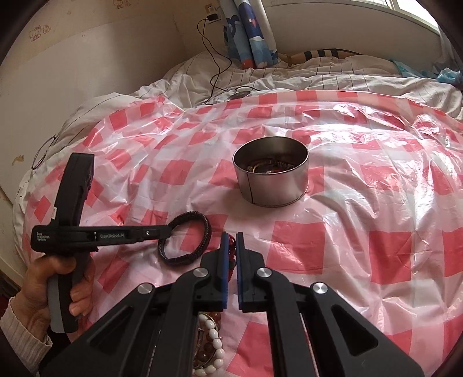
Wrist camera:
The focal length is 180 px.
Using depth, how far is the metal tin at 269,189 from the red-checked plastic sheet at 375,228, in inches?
5.1 inches.
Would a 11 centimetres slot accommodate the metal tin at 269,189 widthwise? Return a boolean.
True
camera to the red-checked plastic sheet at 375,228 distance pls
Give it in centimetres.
14.0 centimetres.
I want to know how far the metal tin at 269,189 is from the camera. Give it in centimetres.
19.9 centimetres.
